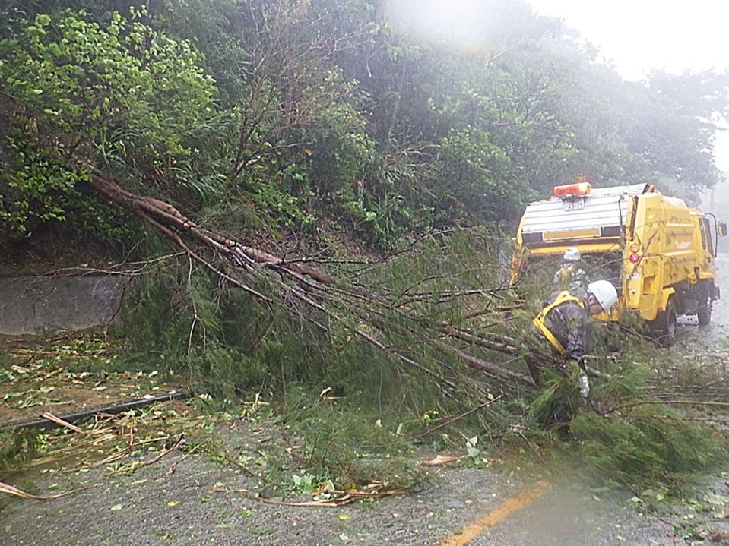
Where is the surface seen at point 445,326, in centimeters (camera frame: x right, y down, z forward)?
(60, 40, 478)

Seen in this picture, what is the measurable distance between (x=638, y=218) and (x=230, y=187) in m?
5.05

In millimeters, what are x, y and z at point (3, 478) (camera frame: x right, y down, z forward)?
(-2007, 1141, 3559)

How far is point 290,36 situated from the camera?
9.90 m

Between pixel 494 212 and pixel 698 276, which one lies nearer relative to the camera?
pixel 698 276

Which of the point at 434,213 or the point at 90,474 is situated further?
the point at 434,213

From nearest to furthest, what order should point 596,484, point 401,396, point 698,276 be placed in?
point 596,484 < point 401,396 < point 698,276

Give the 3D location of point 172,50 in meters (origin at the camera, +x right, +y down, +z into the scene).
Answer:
(-2.08, -2.41, 6.92)

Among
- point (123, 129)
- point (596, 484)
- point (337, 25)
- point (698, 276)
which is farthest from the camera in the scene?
point (337, 25)

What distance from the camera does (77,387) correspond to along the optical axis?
5.48 metres

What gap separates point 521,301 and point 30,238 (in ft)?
22.6

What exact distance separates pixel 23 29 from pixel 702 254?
32.7 ft

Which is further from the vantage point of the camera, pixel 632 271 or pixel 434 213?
pixel 434 213

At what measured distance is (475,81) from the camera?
13.5 metres

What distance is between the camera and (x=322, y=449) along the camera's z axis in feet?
12.5

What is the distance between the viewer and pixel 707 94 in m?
26.0

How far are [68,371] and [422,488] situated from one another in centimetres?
390

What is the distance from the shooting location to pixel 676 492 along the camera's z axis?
3.49m

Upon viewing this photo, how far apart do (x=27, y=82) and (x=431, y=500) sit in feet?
17.2

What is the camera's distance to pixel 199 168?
312 inches

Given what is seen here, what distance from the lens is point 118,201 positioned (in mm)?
7414

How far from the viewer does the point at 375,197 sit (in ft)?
38.4

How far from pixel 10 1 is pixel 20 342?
148 inches
